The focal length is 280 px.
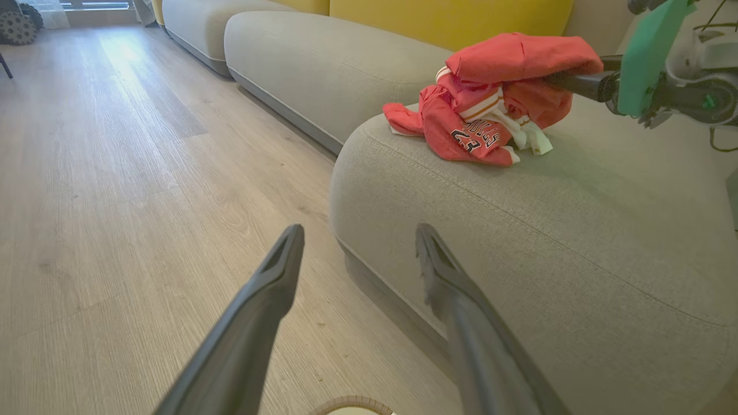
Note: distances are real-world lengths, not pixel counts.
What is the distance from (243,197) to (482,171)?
66.6 centimetres

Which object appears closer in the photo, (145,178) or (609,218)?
(609,218)

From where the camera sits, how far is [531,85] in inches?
12.56

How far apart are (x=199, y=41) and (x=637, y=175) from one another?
190.4cm

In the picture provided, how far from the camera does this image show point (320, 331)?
528 millimetres

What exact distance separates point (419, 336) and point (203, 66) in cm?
190.8

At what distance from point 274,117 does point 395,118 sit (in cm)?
95.9

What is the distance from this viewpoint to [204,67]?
1.687 metres

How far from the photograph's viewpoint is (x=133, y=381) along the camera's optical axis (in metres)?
0.426

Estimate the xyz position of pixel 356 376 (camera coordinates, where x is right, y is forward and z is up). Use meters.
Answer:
(-0.018, 0.474, -0.304)

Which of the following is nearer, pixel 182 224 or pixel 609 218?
pixel 609 218

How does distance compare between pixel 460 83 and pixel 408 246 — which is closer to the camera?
pixel 460 83

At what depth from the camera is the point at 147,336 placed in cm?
48.1

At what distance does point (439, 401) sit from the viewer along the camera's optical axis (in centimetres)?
45.8

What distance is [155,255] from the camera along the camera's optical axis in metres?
0.613

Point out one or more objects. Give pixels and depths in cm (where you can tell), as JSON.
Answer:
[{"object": "printed garment", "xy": [467, 135], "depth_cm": 34.8}, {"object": "bright red mesh clothing", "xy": [489, 109]}]

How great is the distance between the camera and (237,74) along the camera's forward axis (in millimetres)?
1316

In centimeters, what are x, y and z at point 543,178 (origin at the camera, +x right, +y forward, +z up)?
(21.9, 34.4, 2.4)
